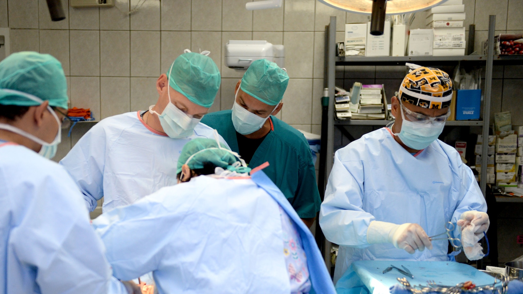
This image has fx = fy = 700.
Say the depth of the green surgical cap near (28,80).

176.7 cm

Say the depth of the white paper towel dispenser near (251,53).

393.6 cm

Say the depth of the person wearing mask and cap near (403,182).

270.7 cm

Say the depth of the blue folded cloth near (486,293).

220.5 cm

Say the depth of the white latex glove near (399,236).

237.4 cm

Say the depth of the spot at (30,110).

179.0 cm

